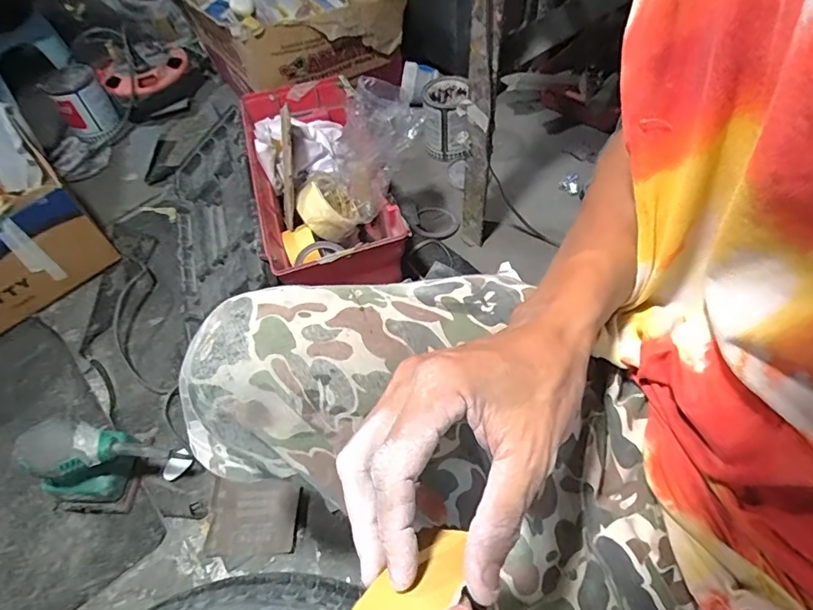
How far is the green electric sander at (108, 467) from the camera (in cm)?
65.3
